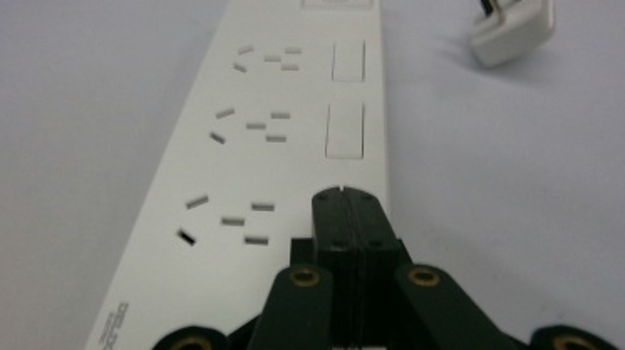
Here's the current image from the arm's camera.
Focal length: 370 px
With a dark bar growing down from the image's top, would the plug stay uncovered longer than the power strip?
no

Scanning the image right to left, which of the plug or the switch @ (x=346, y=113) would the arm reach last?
the switch

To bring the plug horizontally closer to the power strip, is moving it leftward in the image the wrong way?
no

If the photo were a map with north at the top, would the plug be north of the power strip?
yes

